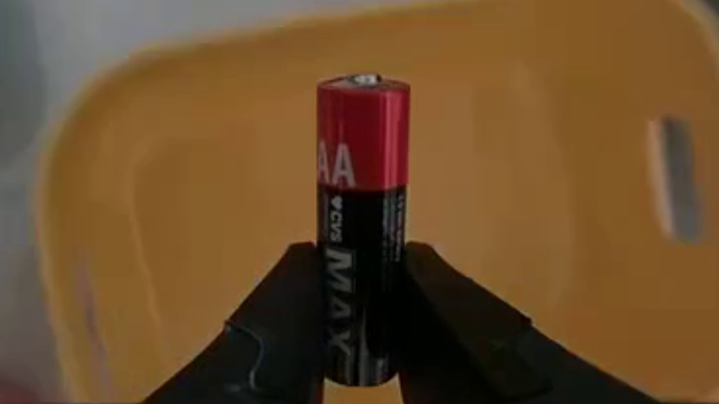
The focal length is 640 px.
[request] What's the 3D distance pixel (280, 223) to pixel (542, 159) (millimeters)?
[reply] 80
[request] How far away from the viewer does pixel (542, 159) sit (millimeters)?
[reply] 195
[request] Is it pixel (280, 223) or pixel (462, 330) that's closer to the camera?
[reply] pixel (462, 330)
